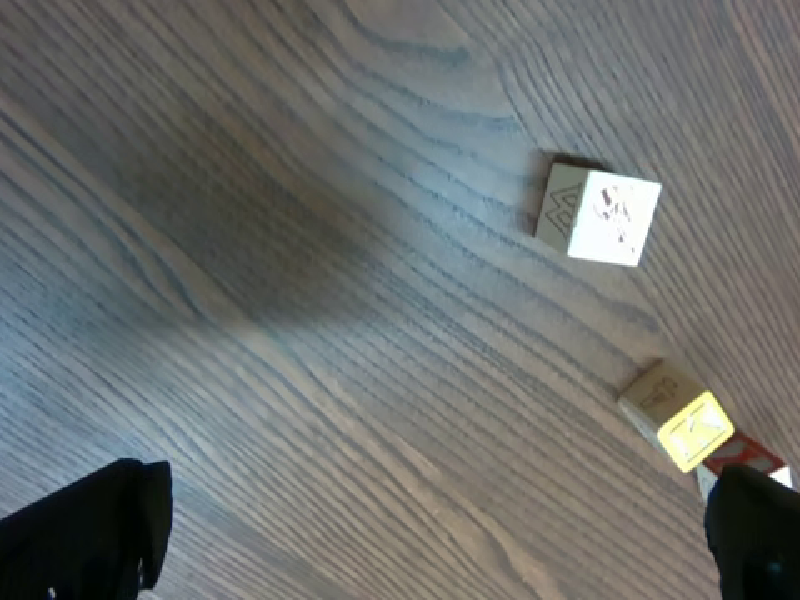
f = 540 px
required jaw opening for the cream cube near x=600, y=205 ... 3.9 cm
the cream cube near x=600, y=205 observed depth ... 18.9 cm
